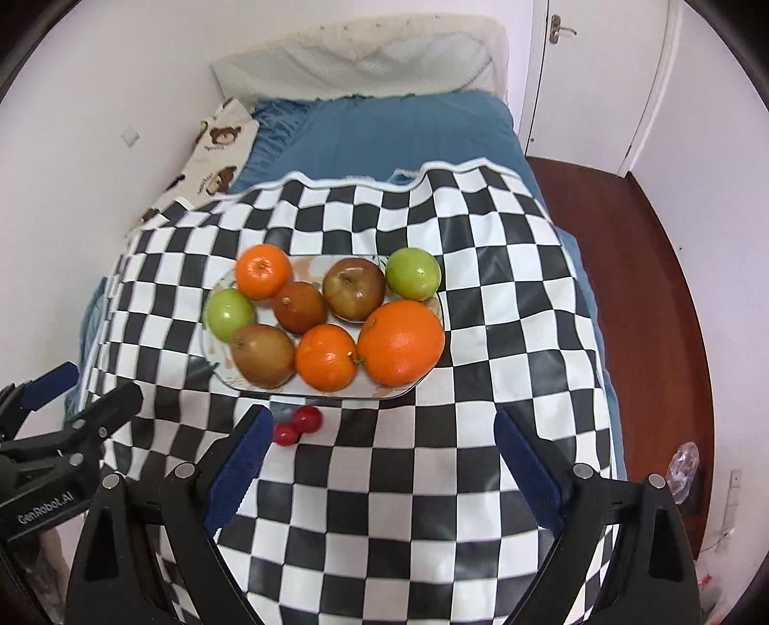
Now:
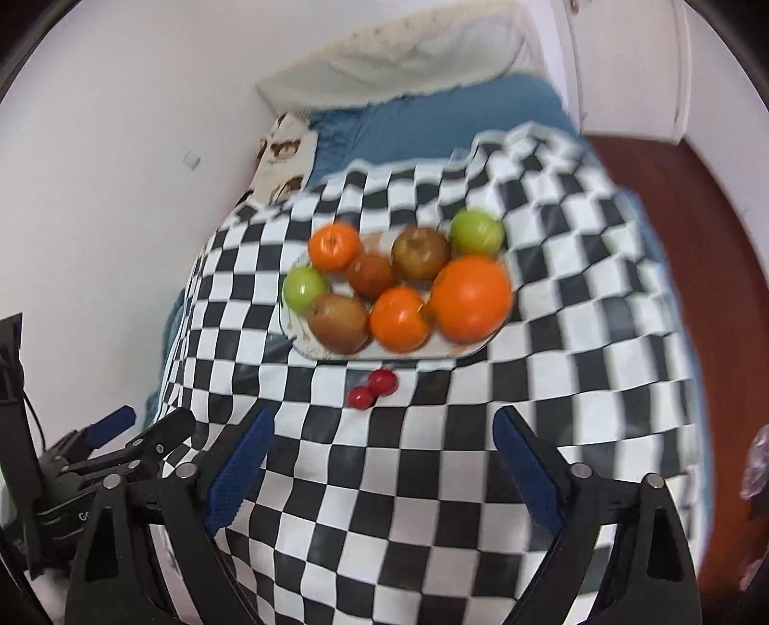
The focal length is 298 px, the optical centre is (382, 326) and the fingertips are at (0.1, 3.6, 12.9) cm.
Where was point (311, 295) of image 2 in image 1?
[235, 323]
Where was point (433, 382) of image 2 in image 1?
[358, 422]
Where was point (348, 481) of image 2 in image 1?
[278, 516]
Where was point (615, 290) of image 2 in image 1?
[552, 343]
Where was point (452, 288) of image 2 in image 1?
[383, 334]
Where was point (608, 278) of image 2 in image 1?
[545, 330]
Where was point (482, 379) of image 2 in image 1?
[409, 423]
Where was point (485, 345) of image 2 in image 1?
[412, 388]
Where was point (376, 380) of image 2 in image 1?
[301, 419]
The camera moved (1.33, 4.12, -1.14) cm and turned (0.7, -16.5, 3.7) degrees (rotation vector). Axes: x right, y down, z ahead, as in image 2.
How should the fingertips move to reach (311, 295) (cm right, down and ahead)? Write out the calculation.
Same point in image 1: (235, 323)
Lens distortion: small
Without the rotation = (235, 323) rotated by (-0.7, 16.5, -3.7) degrees = (331, 333)
Disparity in y = 333 - 295 = 38 px
Pixels from centre = 333 - 326 = 7 px
Depth = (focal length * move down - pixels from centre * move ahead) / disparity = (298 * 4.12 - 7 * (-1.14)) / 38 = (1227.76 - (-7.98)) / 38 = 1235.74 / 38 = 32.5 cm
Right of the camera: about -8.0 cm
Down from the camera: about -3.5 cm
Offset = (right, down, depth) - fingertips = (-8.0, -3.5, 32.5) - (0.1, 3.6, 12.9) = (-8.1, -7.1, 19.6) cm
Is that point where the fingertips would close? no
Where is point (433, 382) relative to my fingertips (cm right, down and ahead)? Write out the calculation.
Same point in image 1: (358, 422)
Lens distortion: small
Without the rotation = (358, 422) rotated by (-0.7, 16.5, -3.7) degrees = (451, 427)
Disparity in y = 427 - 382 = 45 px
Pixels from centre = 427 - 326 = 101 px
Depth = (focal length * move down - pixels from centre * move ahead) / disparity = (298 * 4.12 - 101 * (-1.14)) / 45 = (1227.76 - (-115.14)) / 45 = 1342.9 / 45 = 29.8 cm
Right of the camera = (x - centre x) * depth / focal length = (433 - 382) * 29.8 / 298 = 5.1 cm
Down from the camera = (y - centre y) * depth / focal length = (382 - 326) * 29.8 / 298 = 5.6 cm
Offset = (right, down, depth) - fingertips = (5.1, 5.6, 29.8) - (0.1, 3.6, 12.9) = (5.0, 2.0, 16.9) cm
Is that point where the fingertips would close? no
